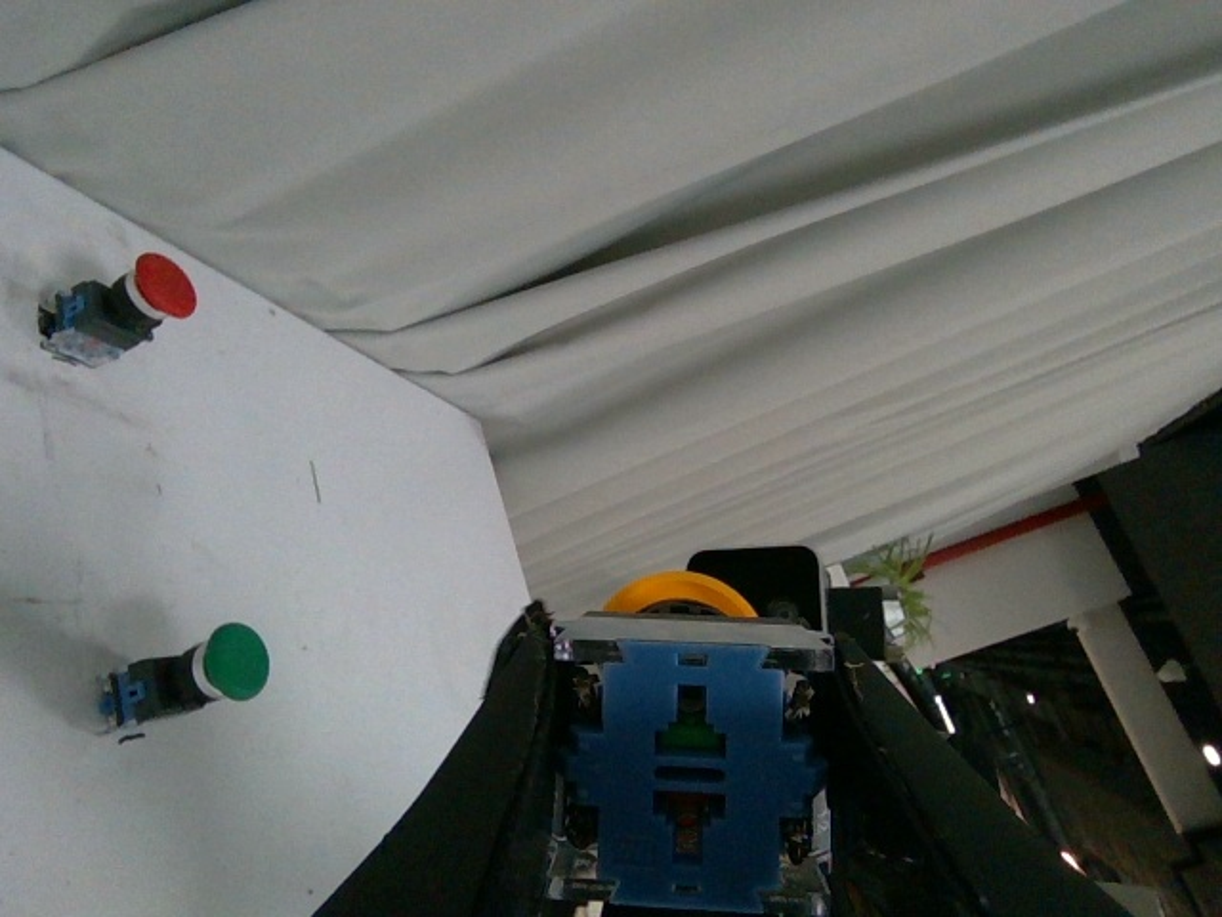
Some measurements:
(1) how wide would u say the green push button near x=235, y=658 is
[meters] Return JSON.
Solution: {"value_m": 0.030}
